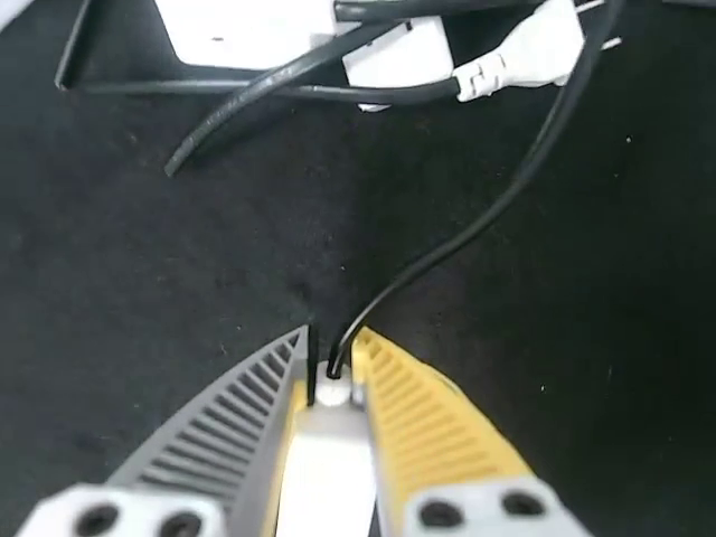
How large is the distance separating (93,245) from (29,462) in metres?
0.096

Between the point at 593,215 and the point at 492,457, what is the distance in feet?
0.351

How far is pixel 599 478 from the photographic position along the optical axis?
0.604 ft

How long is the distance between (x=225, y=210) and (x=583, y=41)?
12.1 cm

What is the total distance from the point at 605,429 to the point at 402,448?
0.396 ft

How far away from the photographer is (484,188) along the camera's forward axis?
0.547 feet

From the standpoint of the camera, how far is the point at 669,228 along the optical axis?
16.4 cm

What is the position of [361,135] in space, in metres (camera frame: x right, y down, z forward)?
(0.005, -0.041, 0.166)

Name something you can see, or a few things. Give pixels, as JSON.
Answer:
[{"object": "white plug", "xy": [327, 443]}]

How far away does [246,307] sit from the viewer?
0.182 metres

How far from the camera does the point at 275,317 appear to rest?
0.182 metres

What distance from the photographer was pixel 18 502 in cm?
20.9

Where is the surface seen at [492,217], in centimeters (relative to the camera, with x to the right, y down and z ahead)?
(4.7, -1.4, 16.5)

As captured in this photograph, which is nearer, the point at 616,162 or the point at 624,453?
the point at 616,162

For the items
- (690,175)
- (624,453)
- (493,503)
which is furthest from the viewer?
(624,453)

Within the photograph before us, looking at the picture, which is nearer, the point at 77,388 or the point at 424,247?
the point at 424,247

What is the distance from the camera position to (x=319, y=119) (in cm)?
16.6

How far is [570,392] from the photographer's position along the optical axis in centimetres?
17.9
